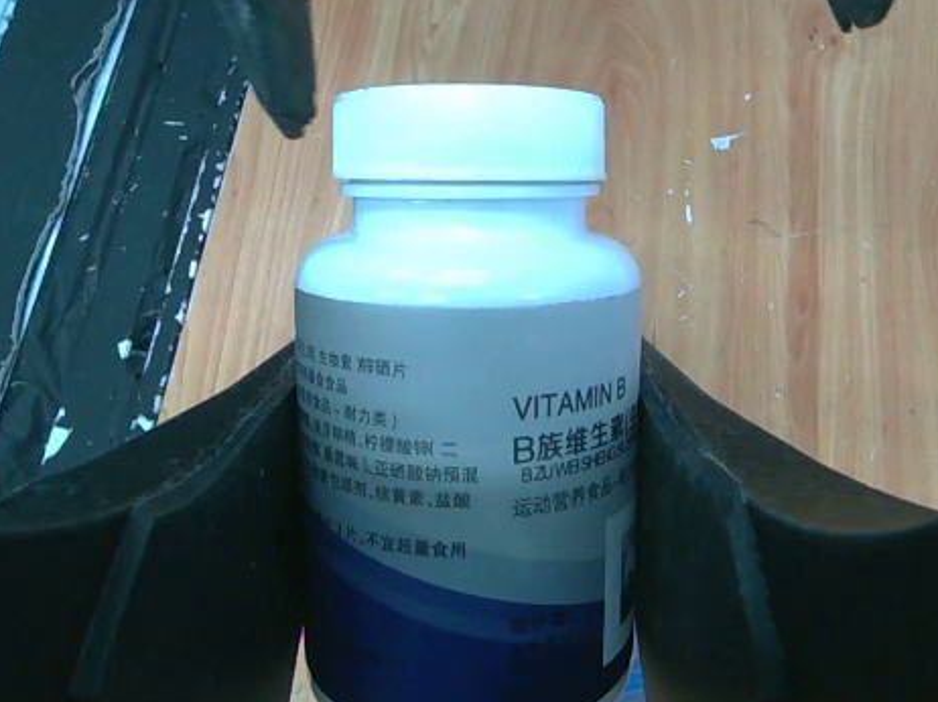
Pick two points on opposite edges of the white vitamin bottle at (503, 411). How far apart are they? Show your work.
True size ~ 4.5 cm
Opposite edges: (299, 411), (636, 411)
Size in the image = 636 - 299 = 337 px
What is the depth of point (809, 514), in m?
0.07
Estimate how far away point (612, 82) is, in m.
0.38
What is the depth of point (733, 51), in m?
0.39
